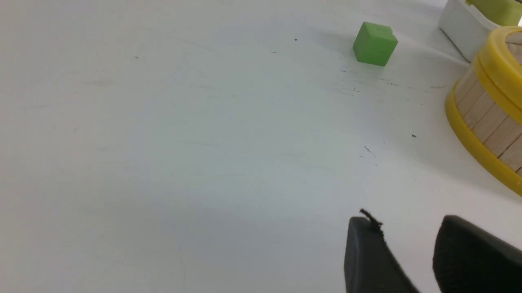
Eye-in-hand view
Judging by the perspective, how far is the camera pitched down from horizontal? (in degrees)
approx. 42 deg
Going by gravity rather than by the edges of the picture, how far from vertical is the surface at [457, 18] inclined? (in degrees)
approx. 17 deg
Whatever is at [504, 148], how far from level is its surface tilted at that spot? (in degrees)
approx. 87 deg
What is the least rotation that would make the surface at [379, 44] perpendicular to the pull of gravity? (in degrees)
approx. 79 deg
